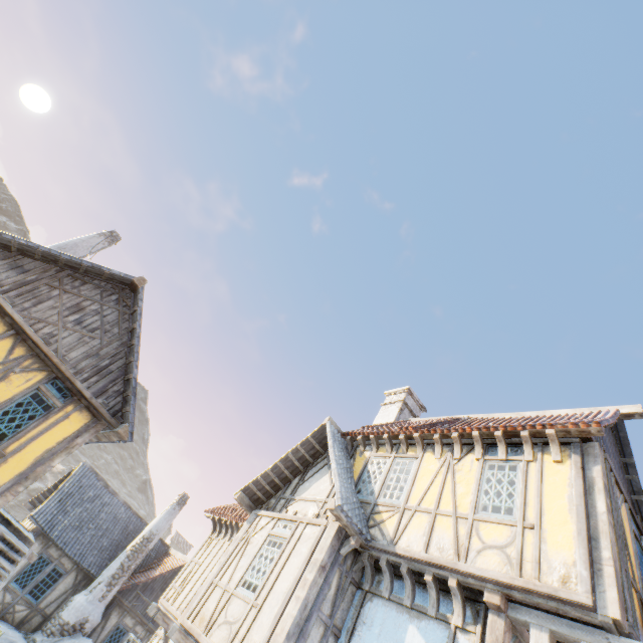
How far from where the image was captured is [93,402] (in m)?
8.75

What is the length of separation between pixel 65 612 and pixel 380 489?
16890 millimetres

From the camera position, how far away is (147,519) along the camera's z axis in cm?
7875

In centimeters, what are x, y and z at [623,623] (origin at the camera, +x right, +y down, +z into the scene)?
(404, 404, 430)

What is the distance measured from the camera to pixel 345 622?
21.8ft

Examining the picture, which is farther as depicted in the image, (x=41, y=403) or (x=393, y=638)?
(x=41, y=403)

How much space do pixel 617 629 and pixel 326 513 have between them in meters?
5.57

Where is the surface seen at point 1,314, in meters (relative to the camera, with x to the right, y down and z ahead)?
(-8.10, -0.17, 8.14)

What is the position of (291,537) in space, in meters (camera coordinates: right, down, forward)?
(-0.74, 5.36, 8.00)

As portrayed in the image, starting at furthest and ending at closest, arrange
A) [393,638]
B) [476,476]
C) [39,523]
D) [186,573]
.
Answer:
[39,523] → [186,573] → [476,476] → [393,638]

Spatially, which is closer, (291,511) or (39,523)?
(291,511)

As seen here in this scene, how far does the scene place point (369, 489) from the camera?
852cm

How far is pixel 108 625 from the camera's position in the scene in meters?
15.7

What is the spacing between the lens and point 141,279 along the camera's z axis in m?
9.83

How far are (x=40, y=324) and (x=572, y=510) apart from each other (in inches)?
491

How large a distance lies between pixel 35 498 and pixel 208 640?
18339 mm

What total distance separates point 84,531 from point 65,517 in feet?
4.17

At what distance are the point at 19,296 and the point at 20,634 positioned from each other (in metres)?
15.3

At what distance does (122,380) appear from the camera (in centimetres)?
938

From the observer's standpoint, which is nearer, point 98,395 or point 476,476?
point 476,476

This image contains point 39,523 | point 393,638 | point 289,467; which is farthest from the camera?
point 39,523

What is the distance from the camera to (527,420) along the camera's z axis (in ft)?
30.3

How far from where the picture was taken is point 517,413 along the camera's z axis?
10.5 meters
